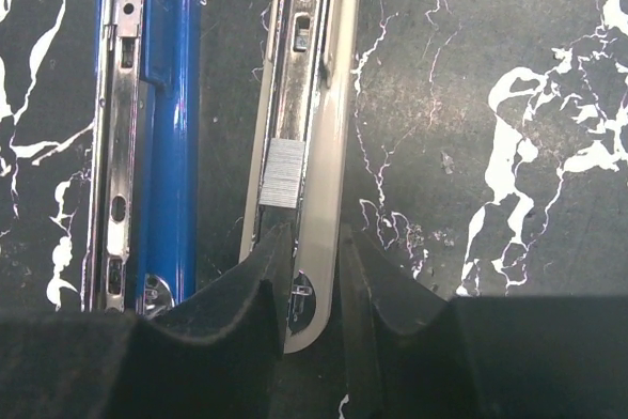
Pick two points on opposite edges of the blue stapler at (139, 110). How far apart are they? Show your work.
True span ≈ 3.7 cm
Edges: (95, 110), (196, 112)
Span in the image = √((196 - 95)² + (112 - 110)²) = 101 px
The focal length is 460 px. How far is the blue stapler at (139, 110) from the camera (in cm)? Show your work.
Distance = focal length × true span / span in the image = 460 × 3.7 / 101 = 16.9 cm
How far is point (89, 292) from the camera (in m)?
0.16
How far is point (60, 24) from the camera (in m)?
0.19
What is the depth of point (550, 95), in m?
0.17
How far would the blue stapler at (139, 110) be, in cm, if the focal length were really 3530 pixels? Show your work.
Distance = focal length × true span / span in the image = 3530 × 3.7 / 101 = 129.3 cm
